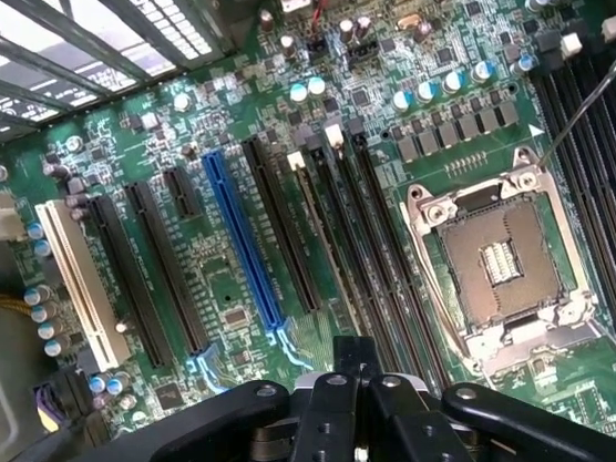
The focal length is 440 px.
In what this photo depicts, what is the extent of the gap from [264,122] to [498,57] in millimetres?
119

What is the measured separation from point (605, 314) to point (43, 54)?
275 millimetres

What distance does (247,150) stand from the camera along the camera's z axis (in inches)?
8.15

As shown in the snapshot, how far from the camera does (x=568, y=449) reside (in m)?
0.081

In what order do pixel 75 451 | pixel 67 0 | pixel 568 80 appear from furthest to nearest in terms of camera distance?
pixel 568 80 > pixel 75 451 > pixel 67 0

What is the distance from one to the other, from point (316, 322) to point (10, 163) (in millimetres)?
174

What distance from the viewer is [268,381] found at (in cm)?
10.9

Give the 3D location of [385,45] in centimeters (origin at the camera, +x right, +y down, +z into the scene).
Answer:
(3.8, -9.1, 21.1)

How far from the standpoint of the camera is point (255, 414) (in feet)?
0.318

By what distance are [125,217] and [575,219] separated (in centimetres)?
22.7

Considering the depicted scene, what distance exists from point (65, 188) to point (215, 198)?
7.7 cm

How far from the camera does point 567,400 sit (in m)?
0.219

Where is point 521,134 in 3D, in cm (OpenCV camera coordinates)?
(10.5, -4.8, 21.1)

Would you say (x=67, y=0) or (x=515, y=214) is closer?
(x=67, y=0)

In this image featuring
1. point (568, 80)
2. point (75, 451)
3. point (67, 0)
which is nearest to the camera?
point (67, 0)

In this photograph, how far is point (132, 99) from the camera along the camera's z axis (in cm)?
21.8

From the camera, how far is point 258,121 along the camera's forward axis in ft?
0.709

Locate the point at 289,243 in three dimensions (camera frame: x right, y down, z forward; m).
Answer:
(-0.009, 0.006, 0.210)

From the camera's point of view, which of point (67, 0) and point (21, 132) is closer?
point (67, 0)

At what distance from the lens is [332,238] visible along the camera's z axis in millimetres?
217

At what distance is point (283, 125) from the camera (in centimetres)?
21.6

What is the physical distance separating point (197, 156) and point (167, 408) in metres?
0.131

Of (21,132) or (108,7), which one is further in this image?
(21,132)
